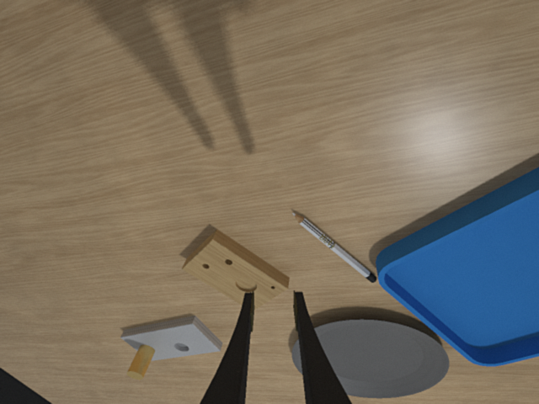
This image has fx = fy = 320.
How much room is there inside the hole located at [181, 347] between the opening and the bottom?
0.2 inches
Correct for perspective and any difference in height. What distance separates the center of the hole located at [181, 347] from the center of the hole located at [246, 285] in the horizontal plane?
6.6 inches
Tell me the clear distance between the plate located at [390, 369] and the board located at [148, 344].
3.5 inches
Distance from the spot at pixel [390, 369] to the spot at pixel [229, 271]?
9.3 inches
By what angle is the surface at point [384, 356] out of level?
0°
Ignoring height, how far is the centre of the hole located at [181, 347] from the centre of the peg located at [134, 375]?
2.1 inches
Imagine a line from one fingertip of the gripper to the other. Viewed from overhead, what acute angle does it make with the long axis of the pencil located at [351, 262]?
43°
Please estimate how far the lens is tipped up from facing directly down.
38°
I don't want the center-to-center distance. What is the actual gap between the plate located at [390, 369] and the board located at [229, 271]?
2.4 inches
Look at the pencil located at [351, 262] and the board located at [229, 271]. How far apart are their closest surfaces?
2.3 inches
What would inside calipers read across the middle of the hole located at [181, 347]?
0.8 inches
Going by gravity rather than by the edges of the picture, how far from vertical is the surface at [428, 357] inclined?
69°
